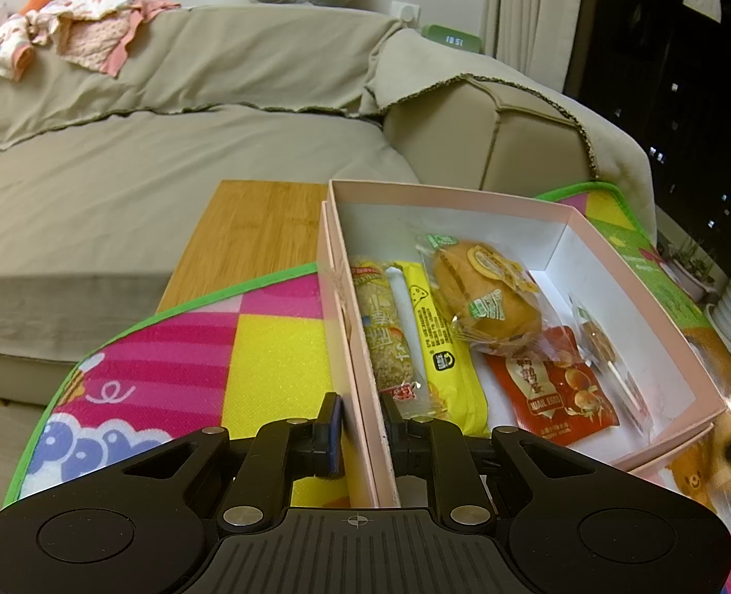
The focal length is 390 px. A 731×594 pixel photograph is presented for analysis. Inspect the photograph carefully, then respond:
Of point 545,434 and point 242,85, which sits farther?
point 242,85

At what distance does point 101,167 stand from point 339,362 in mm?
597

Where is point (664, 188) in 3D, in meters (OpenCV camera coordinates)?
(1.790, -0.668, 1.730)

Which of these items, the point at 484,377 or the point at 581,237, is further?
the point at 581,237

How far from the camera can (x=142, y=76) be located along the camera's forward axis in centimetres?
69.8

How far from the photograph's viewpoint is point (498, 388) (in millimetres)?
189

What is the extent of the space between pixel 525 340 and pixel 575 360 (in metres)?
0.048

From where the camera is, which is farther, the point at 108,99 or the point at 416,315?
the point at 108,99

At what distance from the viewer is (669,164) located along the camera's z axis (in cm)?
169.4

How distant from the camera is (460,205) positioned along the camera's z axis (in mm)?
242

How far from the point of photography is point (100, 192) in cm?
44.6

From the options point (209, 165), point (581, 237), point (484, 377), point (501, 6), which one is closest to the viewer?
point (484, 377)

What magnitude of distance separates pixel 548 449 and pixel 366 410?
0.054m

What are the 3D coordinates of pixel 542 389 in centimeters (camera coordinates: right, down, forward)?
(9.5, 4.9, 18.7)

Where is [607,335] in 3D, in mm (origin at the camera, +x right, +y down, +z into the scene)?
(162, 24, 221)

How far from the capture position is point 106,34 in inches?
23.46

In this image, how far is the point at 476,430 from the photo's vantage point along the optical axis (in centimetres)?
16.6

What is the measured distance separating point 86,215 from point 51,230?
0.189ft

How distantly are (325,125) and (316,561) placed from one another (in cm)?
79.1

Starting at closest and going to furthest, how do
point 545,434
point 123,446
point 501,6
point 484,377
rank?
point 123,446, point 545,434, point 484,377, point 501,6

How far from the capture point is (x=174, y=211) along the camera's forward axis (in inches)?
17.16

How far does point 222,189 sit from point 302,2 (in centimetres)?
77.2

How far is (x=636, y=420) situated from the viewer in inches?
6.80
